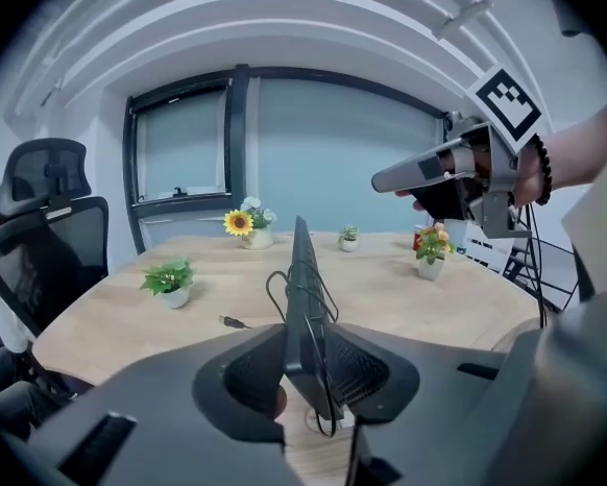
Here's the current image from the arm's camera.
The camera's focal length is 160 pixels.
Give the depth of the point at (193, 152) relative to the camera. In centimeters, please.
85
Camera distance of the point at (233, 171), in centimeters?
85
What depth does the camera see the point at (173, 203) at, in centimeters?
89
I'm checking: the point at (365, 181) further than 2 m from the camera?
no
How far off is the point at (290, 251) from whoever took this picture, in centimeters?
54
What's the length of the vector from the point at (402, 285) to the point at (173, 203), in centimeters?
132
